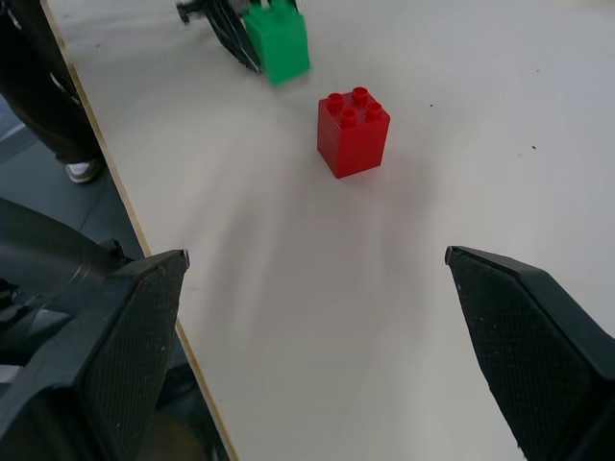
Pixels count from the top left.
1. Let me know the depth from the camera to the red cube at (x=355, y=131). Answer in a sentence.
I'd say 8.0 inches.
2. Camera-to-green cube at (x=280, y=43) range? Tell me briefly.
Roughly 10.3 inches from the viewpoint.
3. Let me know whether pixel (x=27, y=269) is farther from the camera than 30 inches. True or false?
false
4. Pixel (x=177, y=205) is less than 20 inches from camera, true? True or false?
true
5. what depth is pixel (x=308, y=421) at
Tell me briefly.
Maybe 5.9 inches.
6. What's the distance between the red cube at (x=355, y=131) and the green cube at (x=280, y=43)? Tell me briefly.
About 4.1 inches apart.
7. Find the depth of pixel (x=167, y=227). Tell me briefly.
8.3 inches from the camera.
